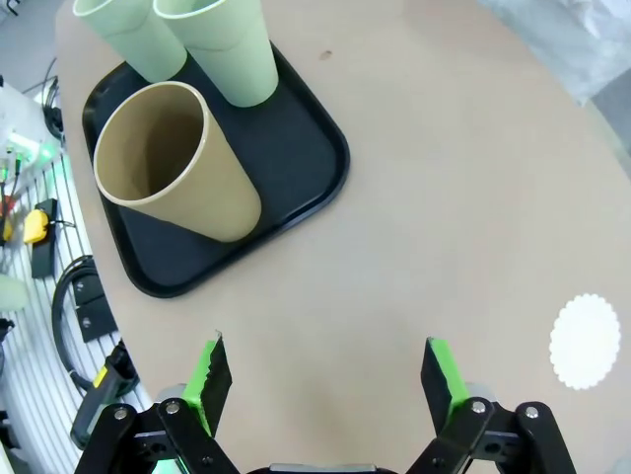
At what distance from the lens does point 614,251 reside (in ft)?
0.967

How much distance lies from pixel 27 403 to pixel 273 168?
0.655m

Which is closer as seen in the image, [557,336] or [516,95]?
[557,336]

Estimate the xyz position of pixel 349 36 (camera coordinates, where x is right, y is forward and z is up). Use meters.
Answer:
(0.038, 0.378, 0.255)

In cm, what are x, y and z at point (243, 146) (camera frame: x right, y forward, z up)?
(-7.8, 35.9, 10.6)

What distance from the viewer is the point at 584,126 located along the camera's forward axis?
32.4cm

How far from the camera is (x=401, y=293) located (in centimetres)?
31.8

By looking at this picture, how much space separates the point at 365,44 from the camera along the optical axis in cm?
37.3

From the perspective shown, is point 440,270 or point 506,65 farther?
point 506,65

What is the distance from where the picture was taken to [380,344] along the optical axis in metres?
0.312

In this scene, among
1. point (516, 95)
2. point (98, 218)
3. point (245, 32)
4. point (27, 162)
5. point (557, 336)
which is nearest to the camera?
point (245, 32)

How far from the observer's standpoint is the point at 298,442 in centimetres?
30.2

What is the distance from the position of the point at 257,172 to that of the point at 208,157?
6.04 inches

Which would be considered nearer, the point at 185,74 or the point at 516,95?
the point at 516,95

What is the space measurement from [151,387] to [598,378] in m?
0.471

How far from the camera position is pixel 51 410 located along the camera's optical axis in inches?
18.55

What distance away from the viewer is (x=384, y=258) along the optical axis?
12.82 inches

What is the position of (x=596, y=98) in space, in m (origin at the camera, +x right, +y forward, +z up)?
(0.379, 0.348, 0.203)

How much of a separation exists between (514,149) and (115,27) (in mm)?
434

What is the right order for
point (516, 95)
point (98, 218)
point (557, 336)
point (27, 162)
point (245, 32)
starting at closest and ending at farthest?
point (245, 32)
point (557, 336)
point (516, 95)
point (98, 218)
point (27, 162)

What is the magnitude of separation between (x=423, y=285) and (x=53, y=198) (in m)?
0.657

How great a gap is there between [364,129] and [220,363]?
0.955ft

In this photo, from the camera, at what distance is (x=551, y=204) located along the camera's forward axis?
1.029 ft
